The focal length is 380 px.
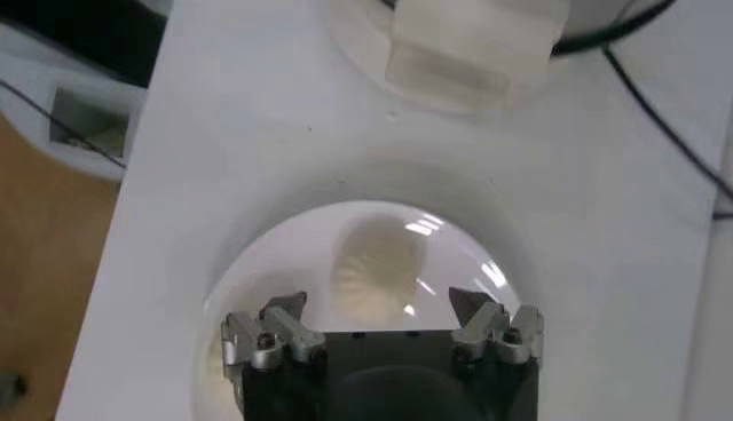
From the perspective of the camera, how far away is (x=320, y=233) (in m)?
0.351

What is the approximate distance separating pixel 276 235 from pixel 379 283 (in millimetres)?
103

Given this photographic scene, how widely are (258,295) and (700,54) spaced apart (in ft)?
1.757

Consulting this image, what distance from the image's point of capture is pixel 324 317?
361 mm

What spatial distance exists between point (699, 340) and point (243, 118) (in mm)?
523

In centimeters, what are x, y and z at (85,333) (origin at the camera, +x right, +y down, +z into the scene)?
(-26.4, 10.8, 34.7)

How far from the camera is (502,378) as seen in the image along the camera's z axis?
0.144 m

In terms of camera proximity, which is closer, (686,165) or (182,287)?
(182,287)

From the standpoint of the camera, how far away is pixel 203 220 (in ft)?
1.192

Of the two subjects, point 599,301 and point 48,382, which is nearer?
point 599,301

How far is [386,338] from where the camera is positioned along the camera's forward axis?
0.164m

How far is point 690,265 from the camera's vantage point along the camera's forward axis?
0.397m

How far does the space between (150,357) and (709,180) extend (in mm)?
600

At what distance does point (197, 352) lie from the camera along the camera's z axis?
336 millimetres

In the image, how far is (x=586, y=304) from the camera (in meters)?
0.387

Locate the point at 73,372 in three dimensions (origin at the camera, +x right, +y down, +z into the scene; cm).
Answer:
(-27.2, 14.3, 34.4)

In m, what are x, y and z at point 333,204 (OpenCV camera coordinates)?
(-0.032, -0.012, 0.346)

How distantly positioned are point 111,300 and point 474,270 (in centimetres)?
34.4

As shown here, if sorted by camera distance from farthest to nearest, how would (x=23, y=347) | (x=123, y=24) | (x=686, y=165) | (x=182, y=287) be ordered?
(x=23, y=347)
(x=123, y=24)
(x=686, y=165)
(x=182, y=287)

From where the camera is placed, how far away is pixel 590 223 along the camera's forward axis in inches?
15.43

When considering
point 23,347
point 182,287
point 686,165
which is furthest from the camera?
point 23,347

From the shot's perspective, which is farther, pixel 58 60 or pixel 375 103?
pixel 58 60

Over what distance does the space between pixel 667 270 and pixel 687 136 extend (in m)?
0.147
